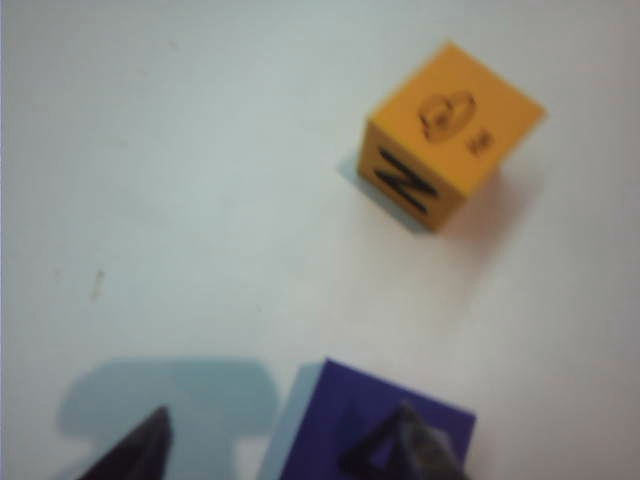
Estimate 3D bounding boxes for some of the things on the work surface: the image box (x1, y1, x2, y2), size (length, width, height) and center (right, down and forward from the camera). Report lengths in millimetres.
- orange cube: [358, 43, 545, 230]; [51, 47, 49]; [52, -40, 196] mm

